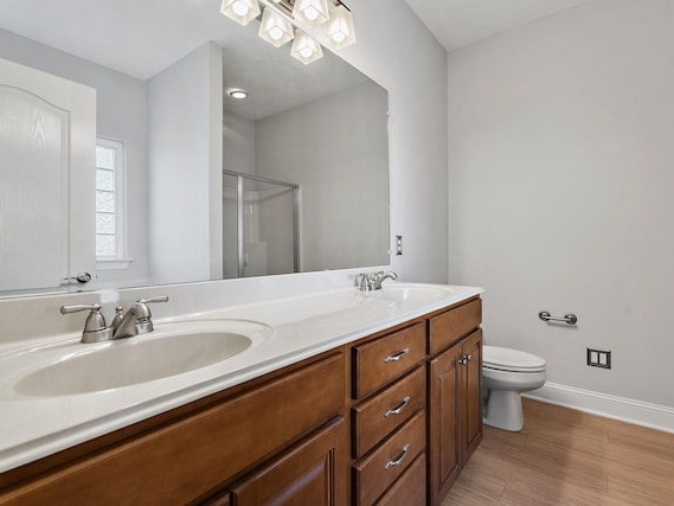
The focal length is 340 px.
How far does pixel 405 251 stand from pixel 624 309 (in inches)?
54.1

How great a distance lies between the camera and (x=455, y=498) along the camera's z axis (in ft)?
4.57

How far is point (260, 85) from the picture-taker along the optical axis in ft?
4.25

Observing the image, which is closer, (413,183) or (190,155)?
(190,155)

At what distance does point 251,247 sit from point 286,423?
724 millimetres

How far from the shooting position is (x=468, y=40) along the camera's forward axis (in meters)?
2.54

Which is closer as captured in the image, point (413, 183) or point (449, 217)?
point (413, 183)

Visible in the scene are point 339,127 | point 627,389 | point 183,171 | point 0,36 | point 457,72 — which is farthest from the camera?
point 457,72

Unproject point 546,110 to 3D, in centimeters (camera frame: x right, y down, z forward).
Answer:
(144, -97, 225)

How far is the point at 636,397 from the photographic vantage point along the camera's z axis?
1954 mm

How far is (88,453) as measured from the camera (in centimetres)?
41

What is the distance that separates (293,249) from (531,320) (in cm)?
186

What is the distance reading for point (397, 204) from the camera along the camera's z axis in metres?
2.07

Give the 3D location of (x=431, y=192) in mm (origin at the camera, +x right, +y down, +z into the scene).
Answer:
(705, -447, 2461)

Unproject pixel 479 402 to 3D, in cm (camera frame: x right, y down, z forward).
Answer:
(69, 72, 160)

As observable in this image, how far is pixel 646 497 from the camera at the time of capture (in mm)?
1359

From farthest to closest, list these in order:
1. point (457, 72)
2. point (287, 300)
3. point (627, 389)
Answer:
point (457, 72), point (627, 389), point (287, 300)

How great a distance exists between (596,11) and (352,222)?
82.7 inches

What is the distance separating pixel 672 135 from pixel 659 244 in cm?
62

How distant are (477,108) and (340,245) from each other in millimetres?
1754

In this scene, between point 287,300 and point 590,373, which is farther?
point 590,373

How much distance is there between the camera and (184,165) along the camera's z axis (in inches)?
41.0

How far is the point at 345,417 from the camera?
2.69ft
